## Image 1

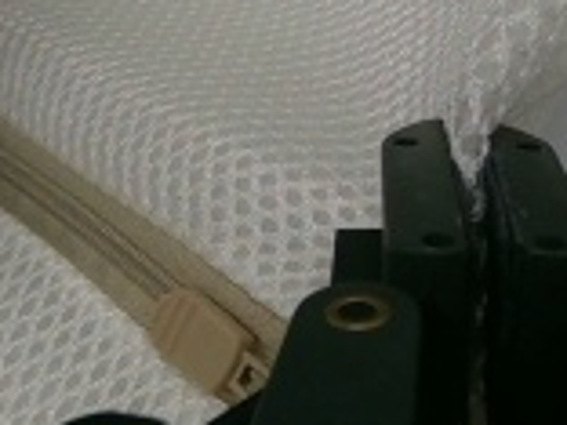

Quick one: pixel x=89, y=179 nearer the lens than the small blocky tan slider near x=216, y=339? No
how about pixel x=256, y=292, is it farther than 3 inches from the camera Yes
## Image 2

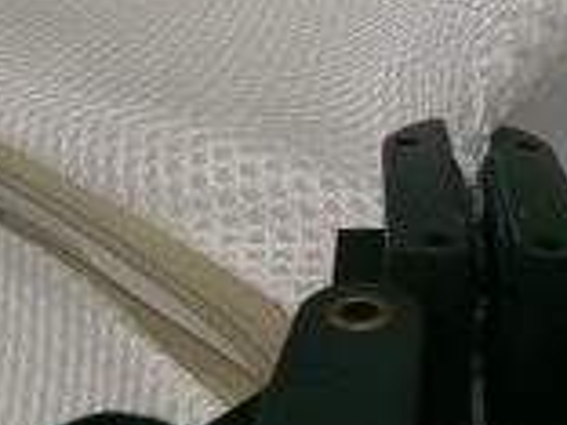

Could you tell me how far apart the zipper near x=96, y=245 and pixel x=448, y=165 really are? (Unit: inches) ~3.0 inches
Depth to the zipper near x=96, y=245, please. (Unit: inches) ~5.8 inches
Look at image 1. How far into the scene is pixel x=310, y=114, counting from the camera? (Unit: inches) ~6.0 inches
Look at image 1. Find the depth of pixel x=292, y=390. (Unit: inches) ~2.5 inches
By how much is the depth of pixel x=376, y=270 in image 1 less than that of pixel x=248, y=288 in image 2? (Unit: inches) 1.0 inches
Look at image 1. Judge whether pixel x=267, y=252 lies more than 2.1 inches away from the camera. Yes
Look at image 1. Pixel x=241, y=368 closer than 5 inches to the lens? Yes
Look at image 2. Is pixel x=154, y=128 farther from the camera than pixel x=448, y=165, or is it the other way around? Pixel x=154, y=128
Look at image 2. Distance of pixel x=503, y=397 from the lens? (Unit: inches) ~3.1 inches
